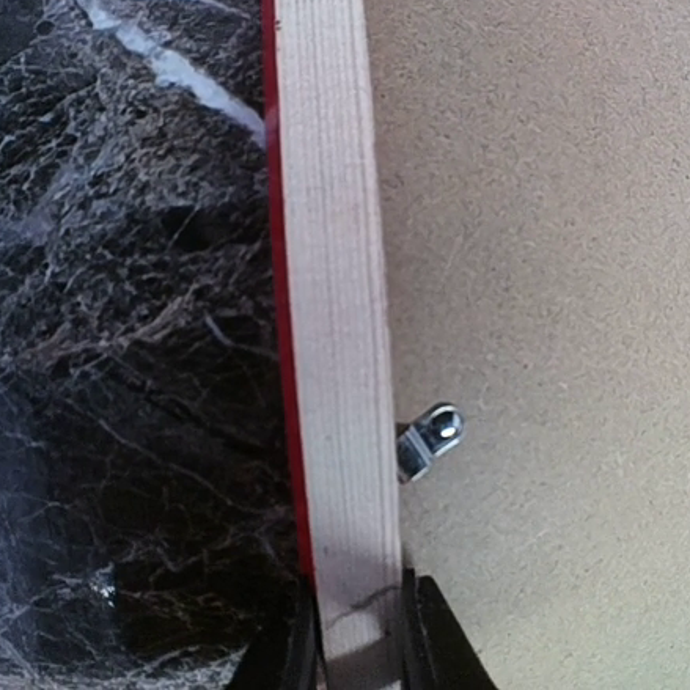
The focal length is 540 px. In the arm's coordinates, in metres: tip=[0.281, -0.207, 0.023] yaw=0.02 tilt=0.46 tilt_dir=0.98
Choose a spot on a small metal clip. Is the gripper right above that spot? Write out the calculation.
Small metal clip: at (434, 431)
Spot straight below the gripper: (343, 573)
Gap right in the image: about 0.020 m
Gap up in the image: about 0.030 m
Image right, in the arm's axes = (cos(yaw), sin(yaw)) = (cos(0.02), sin(0.02)) = (1.000, 0.020)
Image up, in the arm's axes = (-sin(yaw), cos(yaw)) = (-0.020, 1.000)
Move = gap right * image right + gap up * image up = 0.020 * (1.000, 0.020) + 0.030 * (-0.020, 1.000) = (0.019, 0.030) m
New position = tip + move = (0.281, -0.207) + (0.019, 0.030) = (0.300, -0.177) m
Distance to move = sqrt(0.019^2 + 0.030^2) = 0.036 m
Lined up (within 0.02 m)? 0.036 >= 0.02, so no
